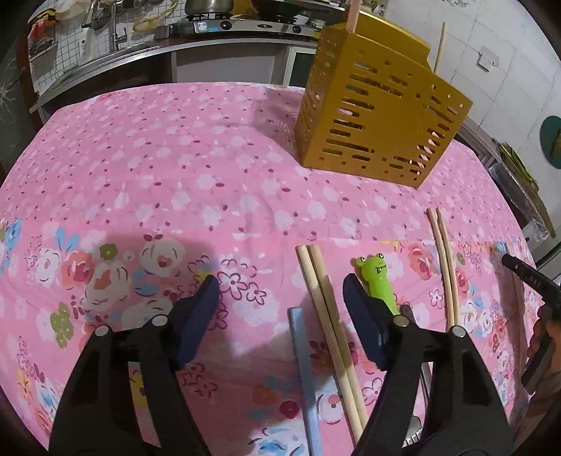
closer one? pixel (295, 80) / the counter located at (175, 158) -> the counter located at (175, 158)
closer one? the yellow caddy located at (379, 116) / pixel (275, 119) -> the yellow caddy located at (379, 116)
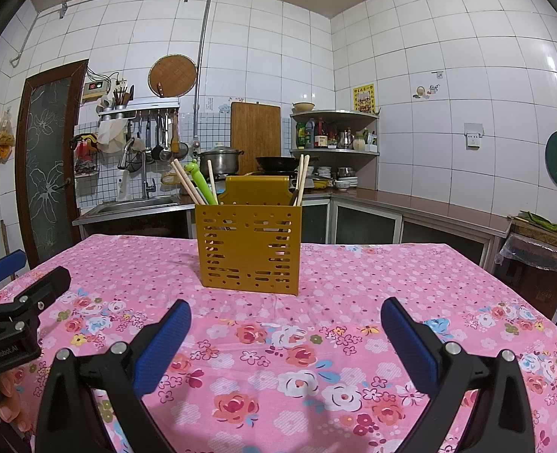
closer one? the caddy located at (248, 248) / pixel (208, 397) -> pixel (208, 397)
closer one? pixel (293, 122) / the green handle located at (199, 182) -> the green handle located at (199, 182)
